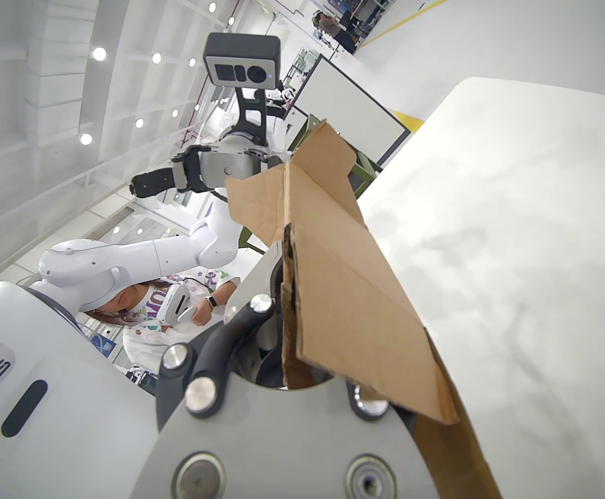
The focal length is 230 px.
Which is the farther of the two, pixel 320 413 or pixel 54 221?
pixel 54 221

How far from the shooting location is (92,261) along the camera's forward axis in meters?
0.407

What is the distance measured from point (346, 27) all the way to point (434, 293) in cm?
497.5

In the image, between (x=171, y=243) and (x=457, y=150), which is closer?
(x=457, y=150)

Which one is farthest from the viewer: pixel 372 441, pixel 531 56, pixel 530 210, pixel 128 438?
pixel 531 56

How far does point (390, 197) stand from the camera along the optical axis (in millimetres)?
467

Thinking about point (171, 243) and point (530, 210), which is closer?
point (530, 210)

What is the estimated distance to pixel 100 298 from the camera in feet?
1.423

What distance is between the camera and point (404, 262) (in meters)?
0.362

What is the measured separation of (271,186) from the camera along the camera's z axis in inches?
5.82

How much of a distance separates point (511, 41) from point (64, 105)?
216.86 inches

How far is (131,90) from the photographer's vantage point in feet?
13.601

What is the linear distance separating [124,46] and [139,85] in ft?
2.541

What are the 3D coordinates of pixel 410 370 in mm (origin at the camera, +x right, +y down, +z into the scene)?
(36, 44, 69)

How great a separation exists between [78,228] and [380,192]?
5.961m

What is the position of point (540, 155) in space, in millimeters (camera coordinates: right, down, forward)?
(282, -90, 240)

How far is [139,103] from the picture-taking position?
4470 mm

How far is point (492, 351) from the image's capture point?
0.209 m

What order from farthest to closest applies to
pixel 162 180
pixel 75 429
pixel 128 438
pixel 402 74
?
pixel 402 74 → pixel 128 438 → pixel 75 429 → pixel 162 180

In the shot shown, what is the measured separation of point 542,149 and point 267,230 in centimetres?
33.2

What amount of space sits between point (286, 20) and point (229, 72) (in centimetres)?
647.8

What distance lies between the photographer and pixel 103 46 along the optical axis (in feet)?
10.995

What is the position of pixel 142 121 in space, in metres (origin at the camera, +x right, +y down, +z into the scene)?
(-3.508, -2.504, 4.853)
